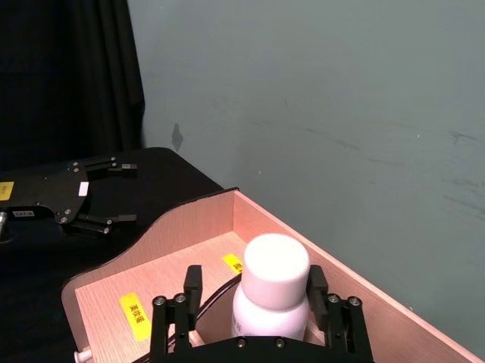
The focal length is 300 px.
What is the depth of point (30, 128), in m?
0.823
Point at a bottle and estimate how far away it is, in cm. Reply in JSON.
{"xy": [270, 302], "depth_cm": 15.1}
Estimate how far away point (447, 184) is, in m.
0.284
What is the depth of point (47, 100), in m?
0.830
